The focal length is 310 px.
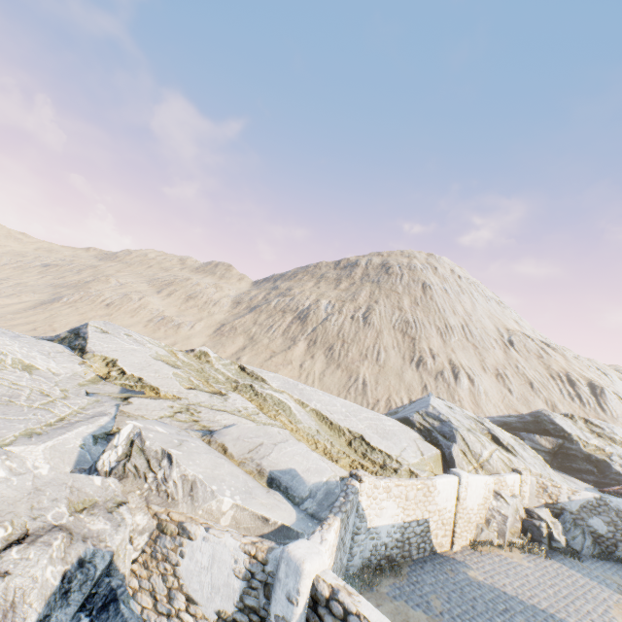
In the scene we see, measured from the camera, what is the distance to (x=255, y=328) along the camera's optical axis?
217ft

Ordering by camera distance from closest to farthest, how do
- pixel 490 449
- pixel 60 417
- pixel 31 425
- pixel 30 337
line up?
pixel 31 425 → pixel 60 417 → pixel 30 337 → pixel 490 449

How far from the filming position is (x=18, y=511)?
16.4 feet

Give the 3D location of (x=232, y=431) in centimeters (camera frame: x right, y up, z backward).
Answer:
(-270, -415, -1075)

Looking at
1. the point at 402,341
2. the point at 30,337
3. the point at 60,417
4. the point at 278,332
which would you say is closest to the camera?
the point at 60,417

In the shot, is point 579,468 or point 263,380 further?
point 579,468

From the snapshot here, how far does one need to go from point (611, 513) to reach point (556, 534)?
379cm

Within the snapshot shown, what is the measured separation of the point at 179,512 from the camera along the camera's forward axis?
6.81 m

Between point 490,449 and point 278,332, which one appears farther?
point 278,332

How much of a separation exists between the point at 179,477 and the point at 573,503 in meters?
21.5

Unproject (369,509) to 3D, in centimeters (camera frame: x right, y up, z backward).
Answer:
(211, -714, -1117)

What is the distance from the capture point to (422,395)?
155 feet

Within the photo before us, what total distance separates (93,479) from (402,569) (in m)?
11.3

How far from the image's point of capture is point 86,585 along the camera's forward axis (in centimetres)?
498

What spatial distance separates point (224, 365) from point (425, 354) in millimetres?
45819

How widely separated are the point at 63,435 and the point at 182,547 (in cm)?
480

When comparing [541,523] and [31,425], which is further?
[541,523]

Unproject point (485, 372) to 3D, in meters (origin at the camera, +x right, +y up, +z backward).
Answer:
(30.59, -10.82, -54.53)

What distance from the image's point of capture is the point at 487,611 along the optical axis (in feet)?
33.6

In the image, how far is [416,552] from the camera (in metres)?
12.5

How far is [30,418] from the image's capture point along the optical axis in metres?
8.79

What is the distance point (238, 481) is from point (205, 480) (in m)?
1.31

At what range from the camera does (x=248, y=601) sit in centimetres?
586
